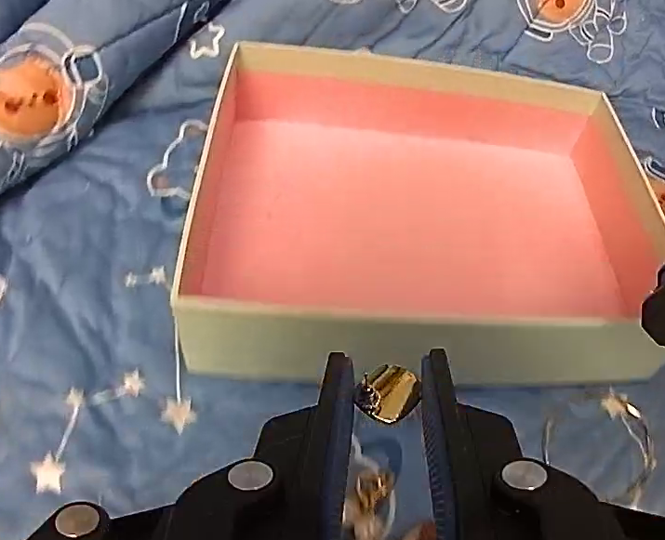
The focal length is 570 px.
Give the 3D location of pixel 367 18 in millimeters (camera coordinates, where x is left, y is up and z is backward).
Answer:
(-18, 143, -301)

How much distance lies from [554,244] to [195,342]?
0.180 m

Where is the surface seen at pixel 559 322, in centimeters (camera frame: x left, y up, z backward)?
(-7.6, -1.9, -18.2)

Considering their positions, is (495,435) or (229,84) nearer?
(495,435)

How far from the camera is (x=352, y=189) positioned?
10.83 inches

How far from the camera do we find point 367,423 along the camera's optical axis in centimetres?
20.7

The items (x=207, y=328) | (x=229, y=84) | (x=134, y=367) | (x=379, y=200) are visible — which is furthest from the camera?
(x=379, y=200)

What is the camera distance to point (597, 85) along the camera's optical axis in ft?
1.160

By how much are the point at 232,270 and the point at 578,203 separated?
0.187 m

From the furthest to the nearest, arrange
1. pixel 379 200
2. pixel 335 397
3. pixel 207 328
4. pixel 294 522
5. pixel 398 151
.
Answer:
1. pixel 398 151
2. pixel 379 200
3. pixel 207 328
4. pixel 335 397
5. pixel 294 522

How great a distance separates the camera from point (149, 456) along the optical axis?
18.3 cm

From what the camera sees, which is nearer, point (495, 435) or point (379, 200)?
point (495, 435)

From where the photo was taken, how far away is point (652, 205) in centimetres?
22.7

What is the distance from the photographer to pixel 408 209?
0.892ft

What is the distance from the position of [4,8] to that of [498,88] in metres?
0.256

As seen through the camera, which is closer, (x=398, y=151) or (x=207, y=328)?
(x=207, y=328)

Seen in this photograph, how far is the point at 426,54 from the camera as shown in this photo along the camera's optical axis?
0.329m

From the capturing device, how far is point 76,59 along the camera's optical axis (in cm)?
23.6

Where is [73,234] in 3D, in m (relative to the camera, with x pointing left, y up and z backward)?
(0.114, 0.013, -0.231)

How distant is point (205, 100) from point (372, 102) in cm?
9.3

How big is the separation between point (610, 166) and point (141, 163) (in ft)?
0.772

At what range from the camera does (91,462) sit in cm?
17.6

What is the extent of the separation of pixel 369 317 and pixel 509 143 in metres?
0.178
